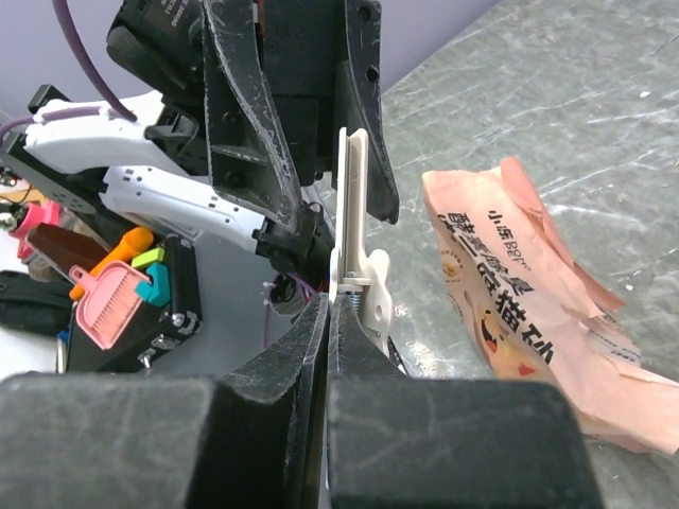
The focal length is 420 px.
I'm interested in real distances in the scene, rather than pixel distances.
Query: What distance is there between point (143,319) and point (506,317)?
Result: 628 millimetres.
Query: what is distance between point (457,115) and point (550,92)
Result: 132 millimetres.
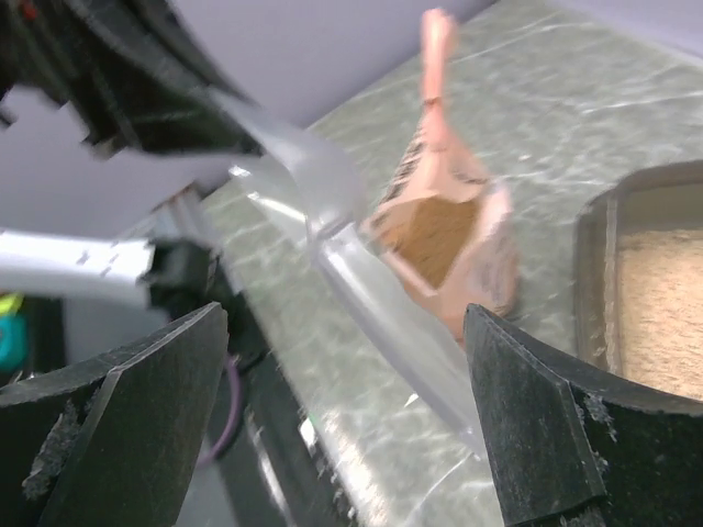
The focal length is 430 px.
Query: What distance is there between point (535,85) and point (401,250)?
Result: 477 millimetres.
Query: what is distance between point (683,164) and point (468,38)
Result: 502 millimetres.
